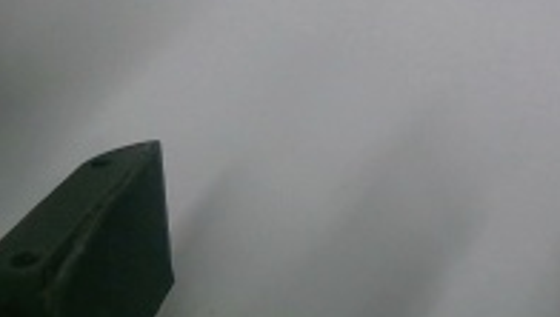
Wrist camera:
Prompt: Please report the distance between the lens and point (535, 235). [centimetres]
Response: 13.4cm.

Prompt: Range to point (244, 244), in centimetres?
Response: 12.6cm.

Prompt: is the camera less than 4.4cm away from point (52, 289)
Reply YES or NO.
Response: NO.

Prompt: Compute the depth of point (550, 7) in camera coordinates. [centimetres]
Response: 15.4cm.

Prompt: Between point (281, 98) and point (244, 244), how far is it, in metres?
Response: 0.033m.

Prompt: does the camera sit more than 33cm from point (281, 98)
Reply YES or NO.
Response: NO.

